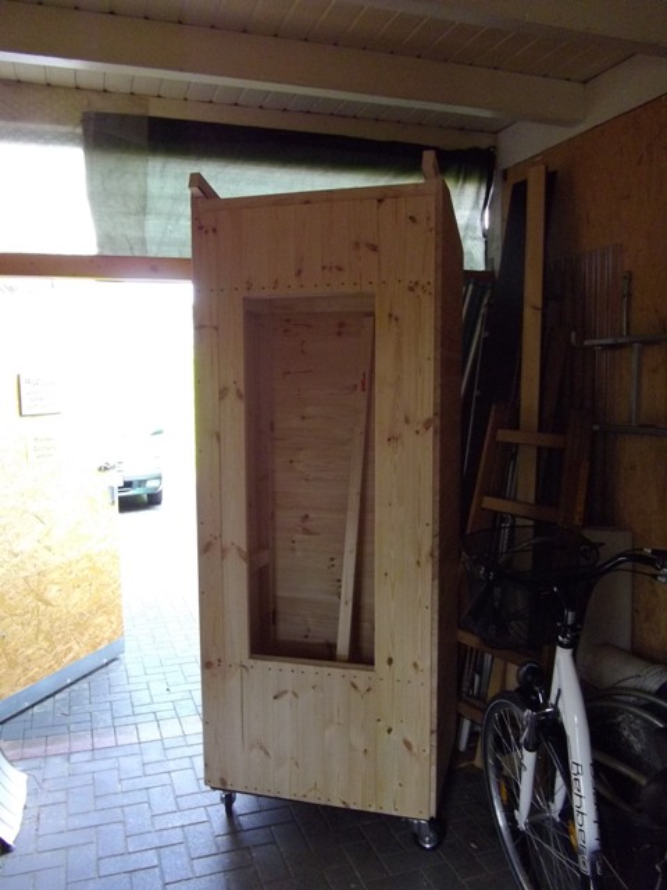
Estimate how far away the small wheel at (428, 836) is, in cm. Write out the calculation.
Edge pixels: (430, 819), (430, 851)
Physical span ≈ 11.3 cm
Span in pixels = 851 - 819 = 32 px
Focal length ≈ 690 px
Depth = focal length * physical span / span in pixels = 690 * 11.3 / 32 = 243.7 cm
